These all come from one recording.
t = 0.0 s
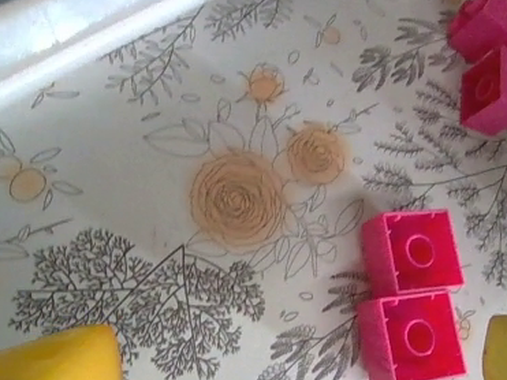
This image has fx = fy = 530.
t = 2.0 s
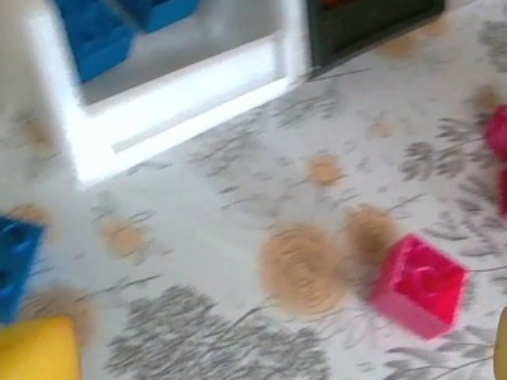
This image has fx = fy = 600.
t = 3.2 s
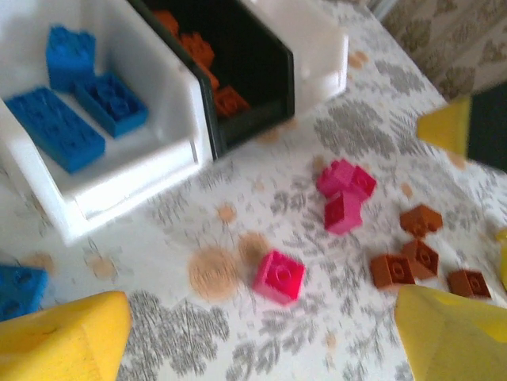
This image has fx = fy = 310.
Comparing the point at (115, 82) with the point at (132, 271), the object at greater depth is the point at (115, 82).
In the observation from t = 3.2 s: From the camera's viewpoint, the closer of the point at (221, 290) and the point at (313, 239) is the point at (221, 290).
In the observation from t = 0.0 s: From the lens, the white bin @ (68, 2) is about 0.175 meters away.
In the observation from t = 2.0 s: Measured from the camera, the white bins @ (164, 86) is 0.228 meters away.
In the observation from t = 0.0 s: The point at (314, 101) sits 0.241 meters from the camera.
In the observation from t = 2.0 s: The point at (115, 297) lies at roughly 0.233 meters from the camera.
